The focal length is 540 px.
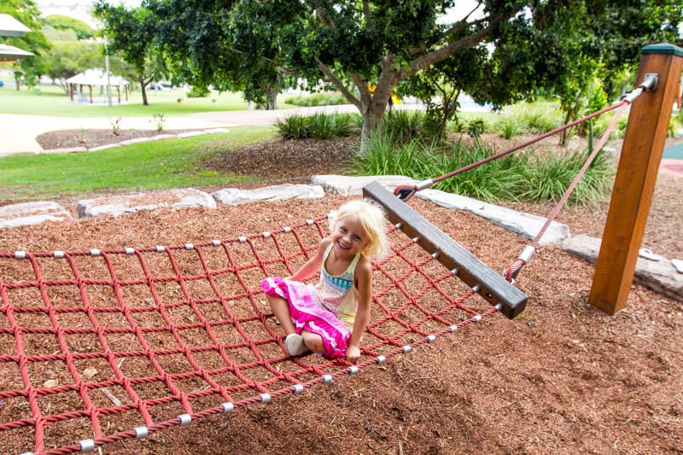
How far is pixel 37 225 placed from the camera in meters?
3.21

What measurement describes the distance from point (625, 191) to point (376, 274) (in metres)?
1.36

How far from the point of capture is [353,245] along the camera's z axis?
5.82 feet

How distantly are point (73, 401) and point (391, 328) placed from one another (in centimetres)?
141

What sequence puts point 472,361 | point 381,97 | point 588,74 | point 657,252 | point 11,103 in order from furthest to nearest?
1. point 11,103
2. point 381,97
3. point 588,74
4. point 657,252
5. point 472,361

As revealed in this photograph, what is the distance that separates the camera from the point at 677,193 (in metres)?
5.79

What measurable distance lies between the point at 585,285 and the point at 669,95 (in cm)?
112

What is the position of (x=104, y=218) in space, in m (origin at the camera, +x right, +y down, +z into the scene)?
(-1.50, -0.06, 3.44)

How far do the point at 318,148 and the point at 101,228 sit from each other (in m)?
4.64

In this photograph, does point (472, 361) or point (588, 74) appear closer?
point (472, 361)

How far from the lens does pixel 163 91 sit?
44.4m

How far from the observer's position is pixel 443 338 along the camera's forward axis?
8.64 ft

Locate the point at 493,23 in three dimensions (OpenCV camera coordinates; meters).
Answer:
(1.51, -2.02, 5.36)

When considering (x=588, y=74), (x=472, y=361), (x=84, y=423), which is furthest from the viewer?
(x=588, y=74)

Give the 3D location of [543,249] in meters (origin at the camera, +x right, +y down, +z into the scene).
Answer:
(1.33, 0.15, 3.57)

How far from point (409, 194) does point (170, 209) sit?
6.26ft

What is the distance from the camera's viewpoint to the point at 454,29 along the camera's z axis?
5621mm

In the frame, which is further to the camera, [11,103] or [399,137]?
[11,103]

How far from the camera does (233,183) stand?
5.87m

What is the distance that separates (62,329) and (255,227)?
183 centimetres

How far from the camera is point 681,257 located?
154 inches

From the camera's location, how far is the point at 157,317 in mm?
2562

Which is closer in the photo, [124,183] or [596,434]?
[596,434]
